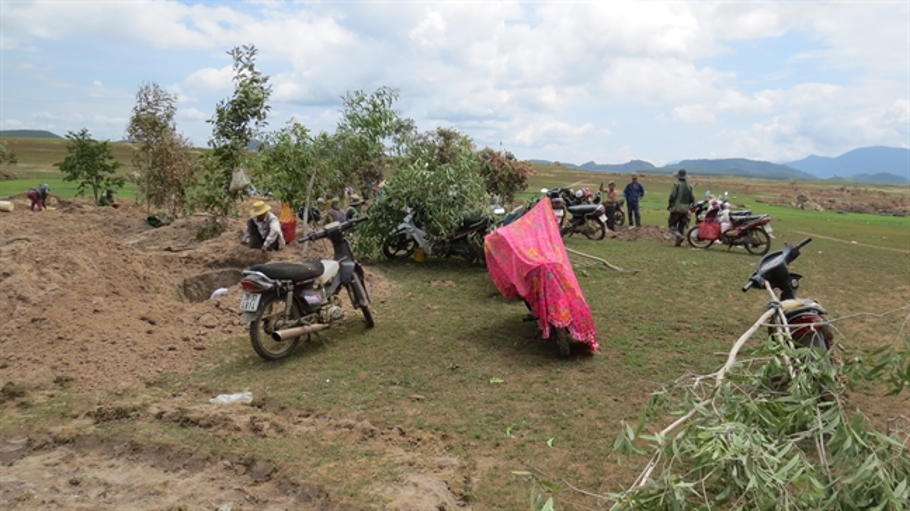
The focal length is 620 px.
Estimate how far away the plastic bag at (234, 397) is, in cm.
506.6
